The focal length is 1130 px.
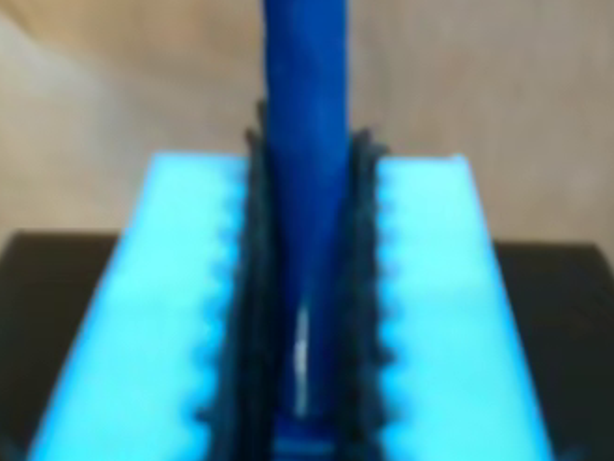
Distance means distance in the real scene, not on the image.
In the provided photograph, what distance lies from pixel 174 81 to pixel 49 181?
0.131ft

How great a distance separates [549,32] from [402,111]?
0.036 meters

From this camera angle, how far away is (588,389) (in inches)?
3.17

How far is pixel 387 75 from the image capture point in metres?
0.246

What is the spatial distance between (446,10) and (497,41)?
1.3cm

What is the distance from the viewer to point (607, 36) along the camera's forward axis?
0.236 meters

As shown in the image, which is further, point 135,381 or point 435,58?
point 435,58

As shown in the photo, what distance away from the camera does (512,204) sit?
0.256m

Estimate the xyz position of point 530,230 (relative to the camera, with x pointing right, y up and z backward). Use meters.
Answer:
(0.051, 0.000, -0.258)

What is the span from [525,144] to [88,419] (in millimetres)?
186

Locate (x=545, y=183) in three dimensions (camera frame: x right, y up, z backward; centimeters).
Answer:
(5.3, 1.0, -25.2)

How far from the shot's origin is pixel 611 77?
0.240m

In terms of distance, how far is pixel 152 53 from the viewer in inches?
9.83

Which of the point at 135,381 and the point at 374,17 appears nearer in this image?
the point at 135,381

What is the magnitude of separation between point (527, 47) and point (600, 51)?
15 mm

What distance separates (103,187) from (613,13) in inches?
4.73

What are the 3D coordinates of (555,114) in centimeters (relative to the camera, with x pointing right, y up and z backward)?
(5.4, 2.5, -24.5)

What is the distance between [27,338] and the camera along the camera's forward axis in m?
0.087

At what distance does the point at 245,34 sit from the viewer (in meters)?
0.245

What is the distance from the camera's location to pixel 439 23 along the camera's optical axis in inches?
9.41
